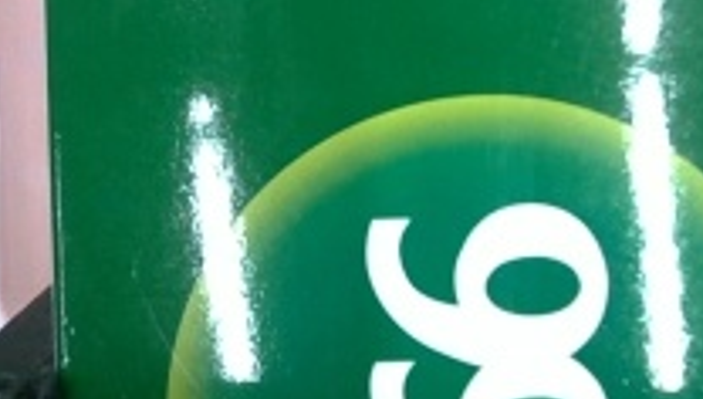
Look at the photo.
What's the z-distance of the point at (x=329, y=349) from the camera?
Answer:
Roughly 6.5 cm.
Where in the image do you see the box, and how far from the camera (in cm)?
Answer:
(x=481, y=272), 6.4 cm
